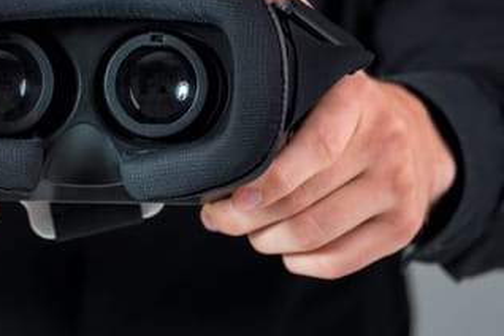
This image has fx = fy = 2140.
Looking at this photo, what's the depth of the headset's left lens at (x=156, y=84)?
The headset's left lens at (x=156, y=84) lies at roughly 924 mm from the camera.
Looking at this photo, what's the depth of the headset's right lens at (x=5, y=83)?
The headset's right lens at (x=5, y=83) lies at roughly 927 mm from the camera.
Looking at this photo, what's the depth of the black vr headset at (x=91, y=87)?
The black vr headset at (x=91, y=87) lies at roughly 924 mm from the camera.
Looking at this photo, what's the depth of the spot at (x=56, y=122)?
The spot at (x=56, y=122) lies at roughly 929 mm from the camera.
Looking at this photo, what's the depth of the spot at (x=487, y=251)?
The spot at (x=487, y=251) lies at roughly 1137 mm from the camera.
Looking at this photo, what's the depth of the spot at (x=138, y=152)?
The spot at (x=138, y=152) lies at roughly 915 mm from the camera.
